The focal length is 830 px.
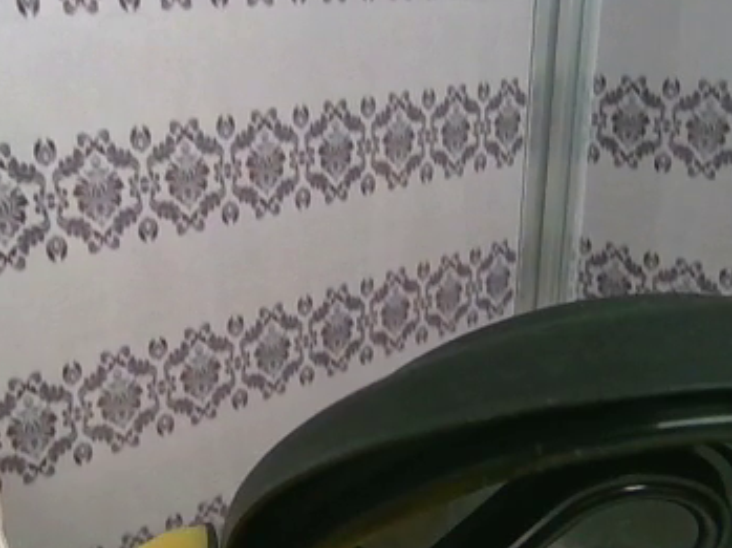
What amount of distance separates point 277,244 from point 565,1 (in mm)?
310

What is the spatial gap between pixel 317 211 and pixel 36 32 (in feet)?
0.753

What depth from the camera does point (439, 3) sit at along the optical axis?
615 mm

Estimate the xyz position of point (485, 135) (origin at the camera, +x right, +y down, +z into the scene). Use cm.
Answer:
(9.3, -11.1, 68.2)

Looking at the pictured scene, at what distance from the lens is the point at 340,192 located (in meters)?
0.594

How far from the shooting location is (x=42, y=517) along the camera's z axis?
0.487 meters

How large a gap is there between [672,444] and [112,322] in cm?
46.3

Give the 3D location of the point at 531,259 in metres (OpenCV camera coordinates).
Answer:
(0.142, -0.012, 0.747)

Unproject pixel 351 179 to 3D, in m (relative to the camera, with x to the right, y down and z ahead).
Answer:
(-0.012, -0.067, 0.597)

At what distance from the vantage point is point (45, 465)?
48.1cm

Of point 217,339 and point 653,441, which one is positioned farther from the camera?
point 217,339

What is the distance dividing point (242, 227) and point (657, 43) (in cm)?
34.4

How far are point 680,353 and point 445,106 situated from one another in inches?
23.34

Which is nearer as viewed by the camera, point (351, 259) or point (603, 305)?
point (603, 305)

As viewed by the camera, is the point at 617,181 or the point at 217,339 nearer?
the point at 217,339

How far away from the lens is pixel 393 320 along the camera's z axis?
660mm

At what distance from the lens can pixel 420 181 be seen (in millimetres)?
644

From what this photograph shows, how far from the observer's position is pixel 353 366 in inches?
25.30

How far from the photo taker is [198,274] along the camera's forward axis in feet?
1.732

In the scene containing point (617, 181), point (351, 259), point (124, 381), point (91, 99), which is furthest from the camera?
point (617, 181)

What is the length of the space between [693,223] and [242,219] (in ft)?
1.135

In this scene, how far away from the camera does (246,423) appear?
58.3 cm

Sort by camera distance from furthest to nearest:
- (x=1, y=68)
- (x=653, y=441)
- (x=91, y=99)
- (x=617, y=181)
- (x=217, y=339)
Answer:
(x=617, y=181) → (x=217, y=339) → (x=91, y=99) → (x=1, y=68) → (x=653, y=441)
